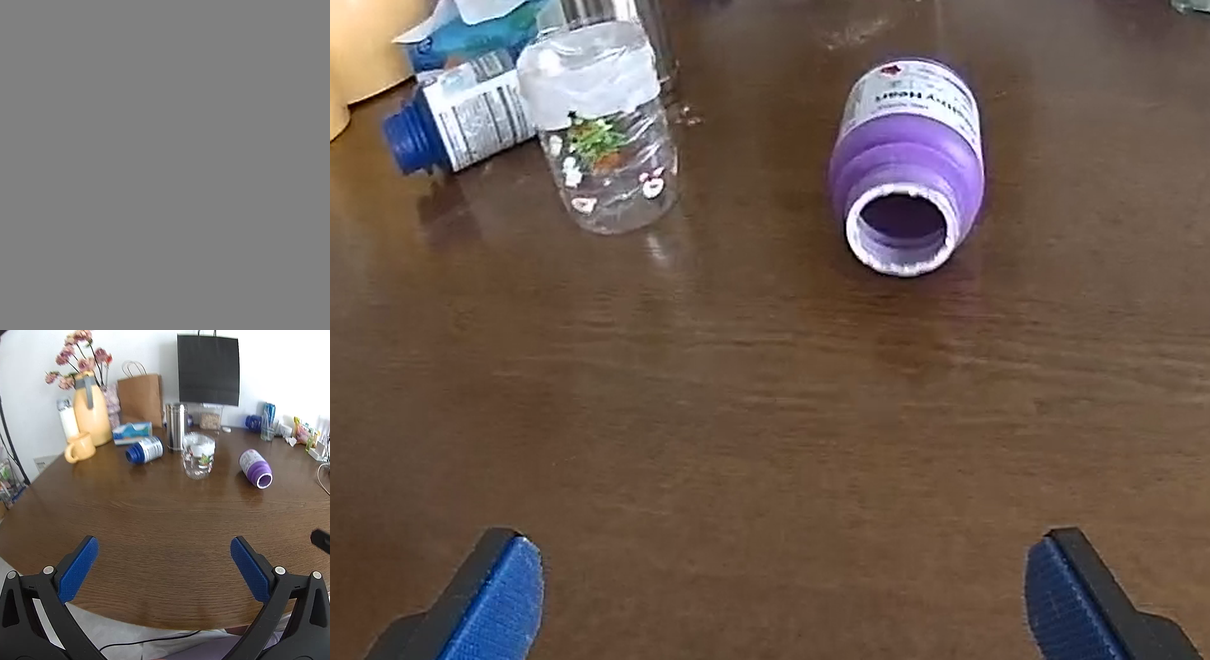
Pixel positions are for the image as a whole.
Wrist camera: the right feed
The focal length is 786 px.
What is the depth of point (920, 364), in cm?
27.4
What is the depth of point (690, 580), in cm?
22.0
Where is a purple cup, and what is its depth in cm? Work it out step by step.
Pixel: (905, 169)
Edges: (827, 168), (984, 168)
Size in pixels = 984 - 827 = 157 px
Real size: about 6.0 cm
Distance = focal length * real size / size in pixels = 786 * 6.0 / 157 = 30.0 cm
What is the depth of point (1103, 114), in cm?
39.8
